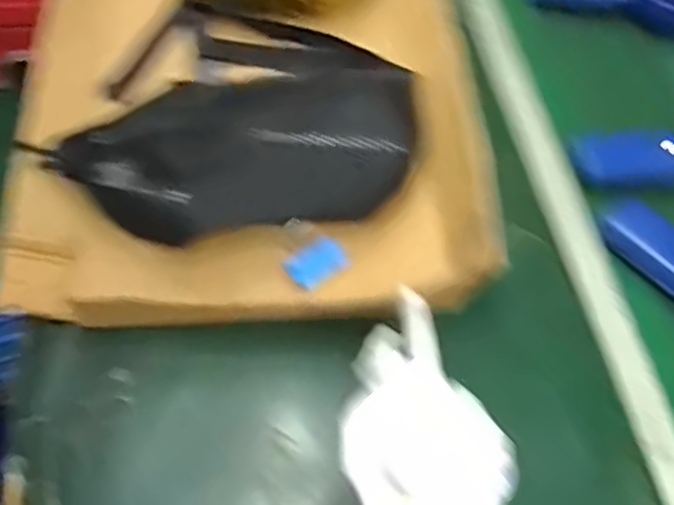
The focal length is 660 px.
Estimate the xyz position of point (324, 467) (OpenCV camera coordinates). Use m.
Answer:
(-0.009, 0.138, 0.439)

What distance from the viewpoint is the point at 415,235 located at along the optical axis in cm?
48.7

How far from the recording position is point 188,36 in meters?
0.605

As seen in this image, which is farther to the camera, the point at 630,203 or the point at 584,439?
the point at 630,203

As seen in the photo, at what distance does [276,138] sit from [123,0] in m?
0.252

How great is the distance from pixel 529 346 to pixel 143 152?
314 millimetres

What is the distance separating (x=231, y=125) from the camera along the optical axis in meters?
0.485

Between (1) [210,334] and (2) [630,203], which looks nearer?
(1) [210,334]

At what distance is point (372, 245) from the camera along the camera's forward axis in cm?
49.1

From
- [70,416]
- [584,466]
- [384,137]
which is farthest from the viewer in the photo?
[384,137]

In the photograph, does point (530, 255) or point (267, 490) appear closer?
point (267, 490)

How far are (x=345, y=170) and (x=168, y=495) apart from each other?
9.89 inches

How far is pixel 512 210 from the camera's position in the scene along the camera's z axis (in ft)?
1.765

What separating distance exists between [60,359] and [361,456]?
0.241 meters

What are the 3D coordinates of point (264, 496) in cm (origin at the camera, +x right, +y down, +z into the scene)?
(-4.7, 15.3, 42.4)

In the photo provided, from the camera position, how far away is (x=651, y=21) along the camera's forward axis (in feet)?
2.280

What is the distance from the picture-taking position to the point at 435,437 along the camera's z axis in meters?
0.320

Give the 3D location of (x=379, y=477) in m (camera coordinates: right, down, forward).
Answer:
(0.018, 0.101, 0.308)

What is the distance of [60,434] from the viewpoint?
0.417m

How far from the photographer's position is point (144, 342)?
1.526 ft

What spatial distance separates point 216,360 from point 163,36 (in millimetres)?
322

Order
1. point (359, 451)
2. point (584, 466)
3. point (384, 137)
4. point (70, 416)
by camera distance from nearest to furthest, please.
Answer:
point (359, 451) → point (70, 416) → point (584, 466) → point (384, 137)

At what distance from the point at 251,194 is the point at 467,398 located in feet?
0.727
